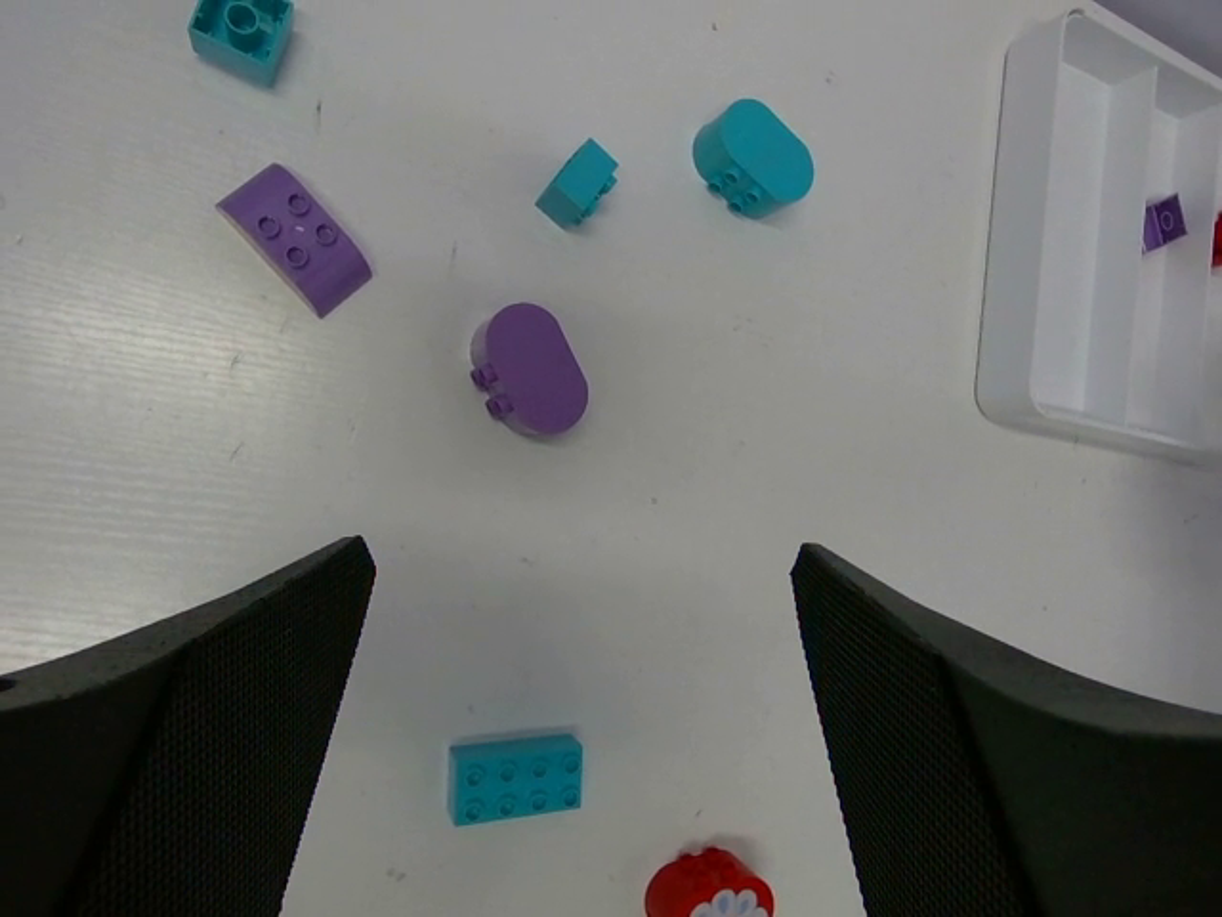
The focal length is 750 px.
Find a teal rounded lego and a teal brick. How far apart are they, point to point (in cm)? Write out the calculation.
Teal rounded lego: pixel (753, 161), depth: about 39.0 cm
Teal brick: pixel (516, 778), depth: about 35.1 cm
Offset in the image plane: about 32.9 cm
Depth offset = 39.0 - 35.1 = 3.9 cm
Distance = sqrt(offset in the image plane^2 + depth offset^2) = sqrt(32.9^2 + 3.9^2) = 33.1 cm
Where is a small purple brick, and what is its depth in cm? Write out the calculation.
Location: (277, 214)
Edge pixels: (270, 262), (325, 211)
Size in the image = sqrt((325 - 270)^2 + (262 - 211)^2) = 75 px
Real size: about 3.2 cm
Distance from the camera = focal length * real size / size in the image = 750 * 3.2 / 75 = 32.0 cm
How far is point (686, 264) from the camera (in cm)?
40.8
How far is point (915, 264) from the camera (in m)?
0.473
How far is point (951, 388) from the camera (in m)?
0.485
